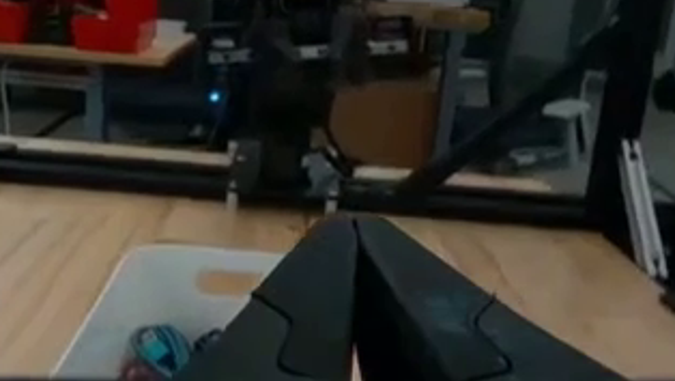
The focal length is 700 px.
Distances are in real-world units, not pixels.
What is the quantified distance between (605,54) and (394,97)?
1713 millimetres

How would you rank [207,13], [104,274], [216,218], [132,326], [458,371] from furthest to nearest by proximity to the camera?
[207,13] > [216,218] > [104,274] > [132,326] > [458,371]

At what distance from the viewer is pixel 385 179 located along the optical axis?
0.848 meters

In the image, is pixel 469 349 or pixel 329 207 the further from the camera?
pixel 329 207

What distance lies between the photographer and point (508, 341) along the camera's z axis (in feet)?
0.225

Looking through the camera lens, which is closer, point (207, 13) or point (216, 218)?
point (216, 218)

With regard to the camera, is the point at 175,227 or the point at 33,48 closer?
the point at 175,227

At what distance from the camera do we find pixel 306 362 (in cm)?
6.3

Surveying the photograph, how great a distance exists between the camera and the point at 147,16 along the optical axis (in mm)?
2198

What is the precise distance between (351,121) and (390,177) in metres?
1.602

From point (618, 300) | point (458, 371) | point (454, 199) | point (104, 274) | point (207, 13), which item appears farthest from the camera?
point (207, 13)

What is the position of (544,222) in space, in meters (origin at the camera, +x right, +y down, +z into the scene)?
(0.234, 0.035, 0.809)

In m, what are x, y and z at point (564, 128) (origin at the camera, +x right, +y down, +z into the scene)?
(0.899, -0.253, 2.812)

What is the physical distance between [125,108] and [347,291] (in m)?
2.828

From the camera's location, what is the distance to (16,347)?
1.514 ft

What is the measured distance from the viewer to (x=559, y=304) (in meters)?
0.619

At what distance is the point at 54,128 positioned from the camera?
3558mm

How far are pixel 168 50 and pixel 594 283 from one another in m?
1.812

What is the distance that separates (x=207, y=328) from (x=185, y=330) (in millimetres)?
14

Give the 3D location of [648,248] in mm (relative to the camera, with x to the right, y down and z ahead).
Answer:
(313, 57, 729)

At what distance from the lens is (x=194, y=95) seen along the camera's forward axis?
9.074ft

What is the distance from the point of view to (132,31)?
211.8 centimetres

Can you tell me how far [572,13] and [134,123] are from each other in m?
1.804
